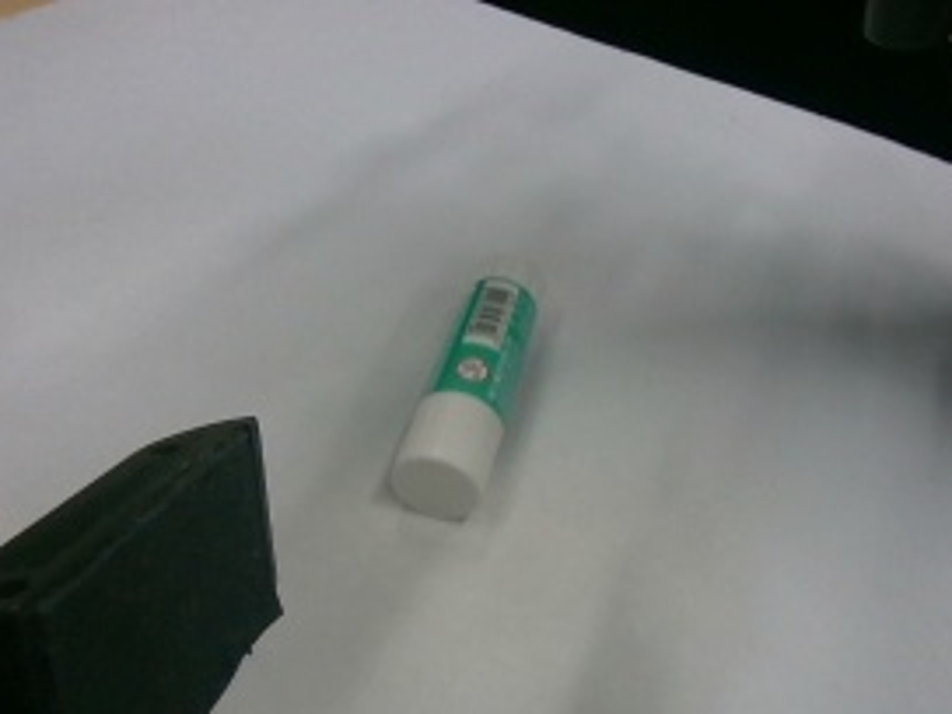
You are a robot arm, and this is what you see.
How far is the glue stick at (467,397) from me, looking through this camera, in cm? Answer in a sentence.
Along the camera's viewing axis, the glue stick at (467,397) is 21.2 cm out.

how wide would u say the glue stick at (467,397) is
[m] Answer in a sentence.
A grasp on the glue stick at (467,397) requires a jaw opening of about 0.023 m.

